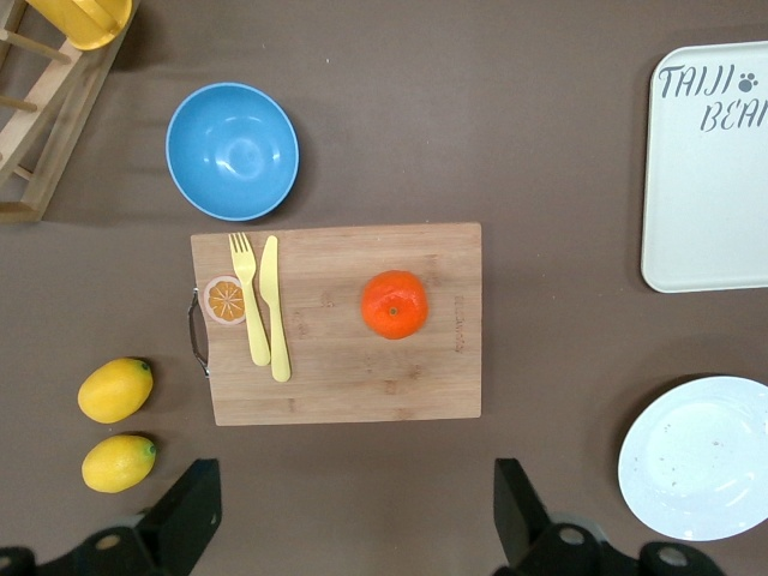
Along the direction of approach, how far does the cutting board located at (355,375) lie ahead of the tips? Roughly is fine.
About 0.39 metres
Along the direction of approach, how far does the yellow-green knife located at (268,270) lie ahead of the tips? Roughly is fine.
About 0.37 metres
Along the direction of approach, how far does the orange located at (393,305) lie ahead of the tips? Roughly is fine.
About 0.32 metres
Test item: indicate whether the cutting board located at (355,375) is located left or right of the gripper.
Left
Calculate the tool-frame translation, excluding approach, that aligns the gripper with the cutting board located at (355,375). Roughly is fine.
0.03 metres left and 0.07 metres down
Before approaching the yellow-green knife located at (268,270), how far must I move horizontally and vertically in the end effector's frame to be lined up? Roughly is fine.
0.13 metres left and 0.06 metres up
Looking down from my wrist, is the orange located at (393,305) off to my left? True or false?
False
